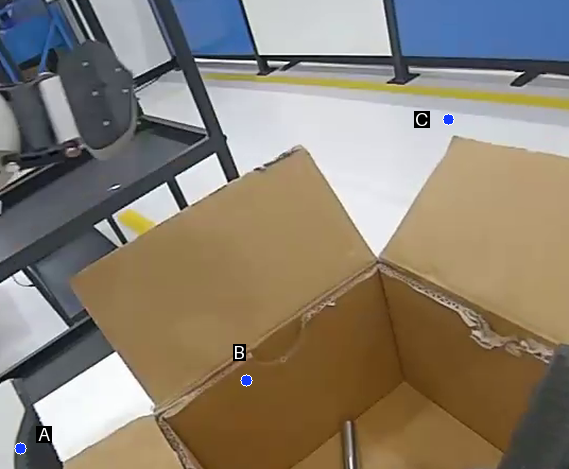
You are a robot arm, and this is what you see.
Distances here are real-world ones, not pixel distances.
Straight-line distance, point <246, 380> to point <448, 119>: 2252 mm.
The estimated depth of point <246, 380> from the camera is 418 mm.
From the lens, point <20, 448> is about 95 mm away.
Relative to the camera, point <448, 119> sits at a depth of 2437 mm.
